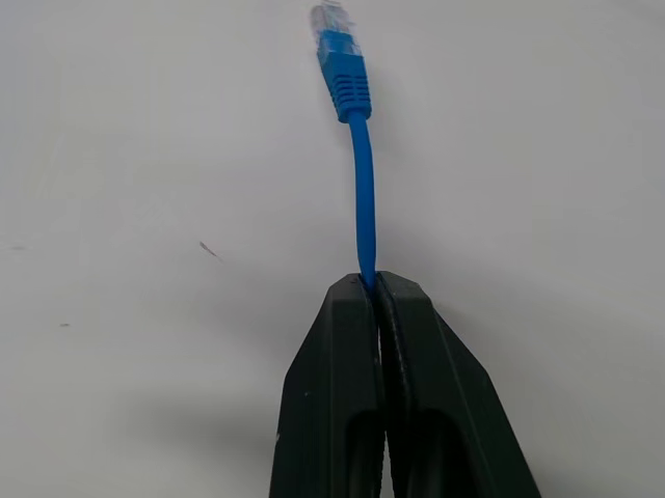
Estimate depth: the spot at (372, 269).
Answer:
9.3 cm.
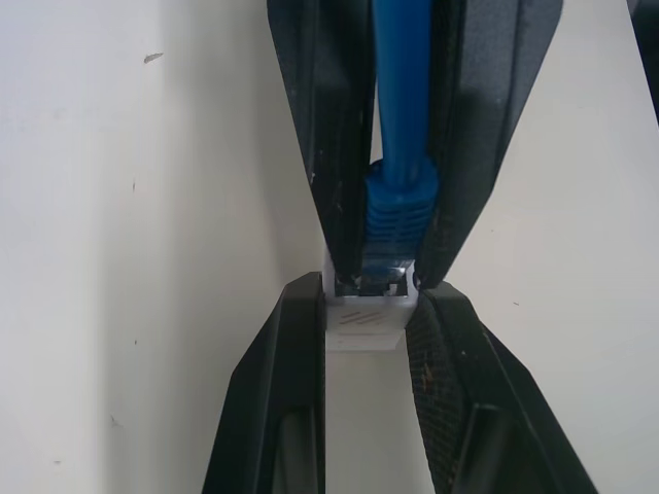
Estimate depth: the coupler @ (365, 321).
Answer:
9.0 cm.
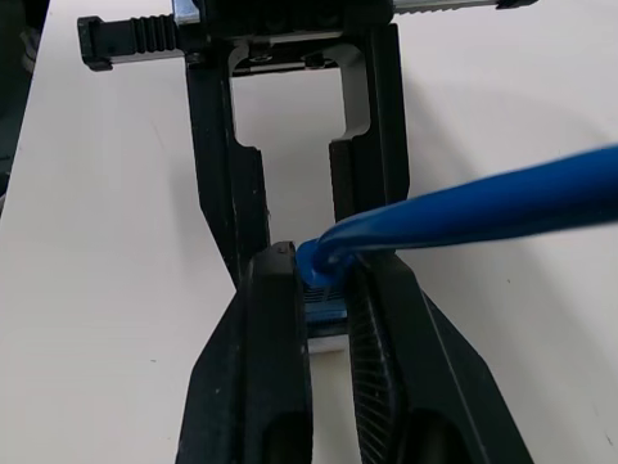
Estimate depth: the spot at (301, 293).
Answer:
7.7 cm.
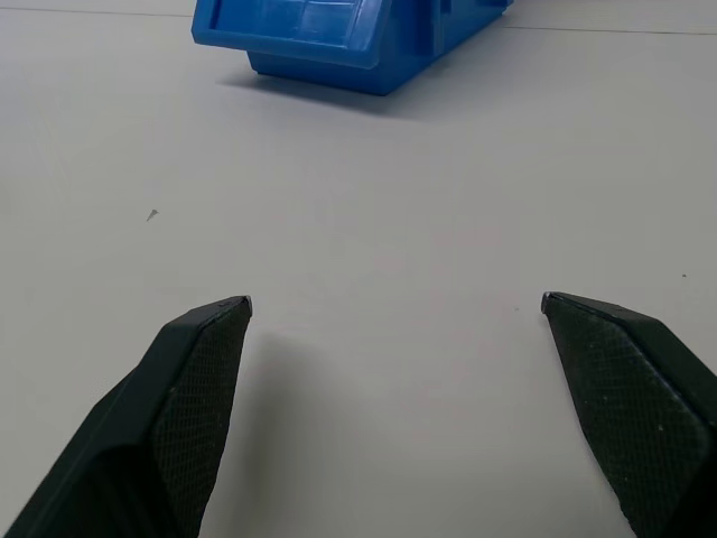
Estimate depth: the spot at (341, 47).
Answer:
18.0 cm.
